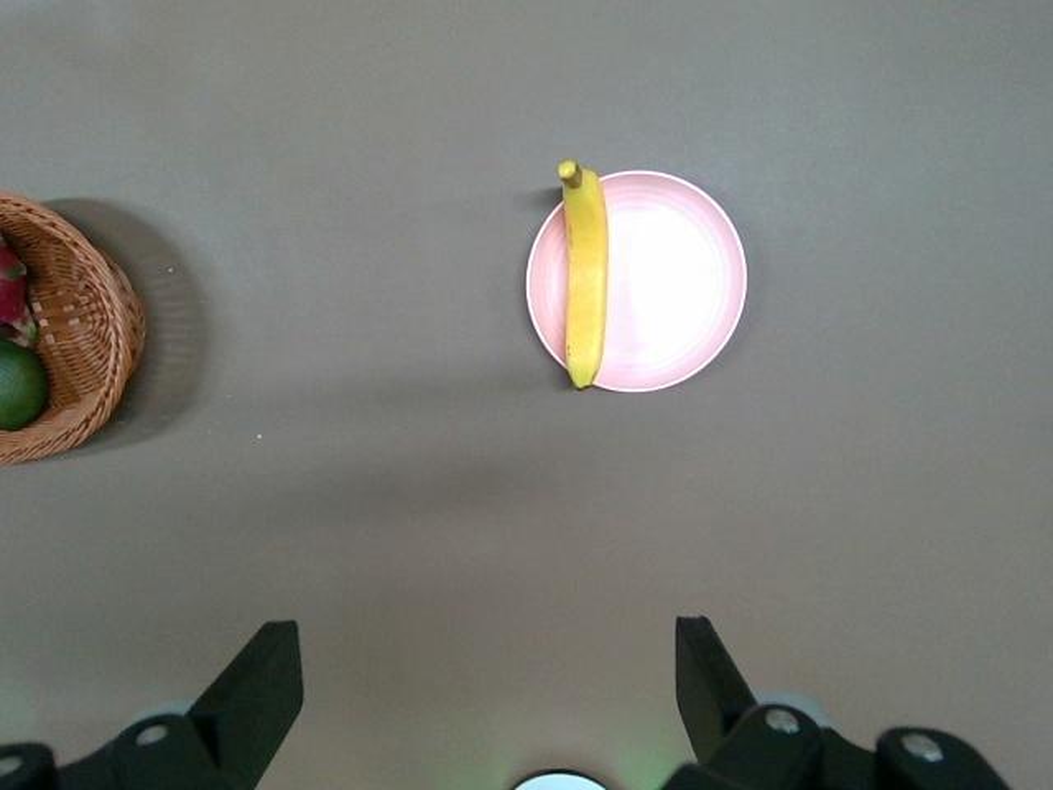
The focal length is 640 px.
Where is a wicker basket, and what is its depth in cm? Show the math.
Pixel: (86, 305)
Endpoints: (72, 226), (72, 446)
Span in the image = 446 - 226 = 220 px
Physical span ≈ 20.5 cm
Distance = focal length · physical span / span in the image = 640 · 20.5 / 220 = 59.6 cm
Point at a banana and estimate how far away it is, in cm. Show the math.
Pixel: (583, 193)
Endpoints: (581, 166), (591, 385)
Span in the image = √((591 - 581)² + (385 - 166)²) = 219 px
Physical span ≈ 18.6 cm
Distance = focal length · physical span / span in the image = 640 · 18.6 / 219 = 54.4 cm
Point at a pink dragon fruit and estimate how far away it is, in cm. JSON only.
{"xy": [17, 316], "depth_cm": 59.7}
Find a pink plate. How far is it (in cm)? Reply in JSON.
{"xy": [678, 262], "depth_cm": 58.3}
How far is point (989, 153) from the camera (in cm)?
55.2
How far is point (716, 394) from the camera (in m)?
0.611
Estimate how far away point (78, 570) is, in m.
0.699
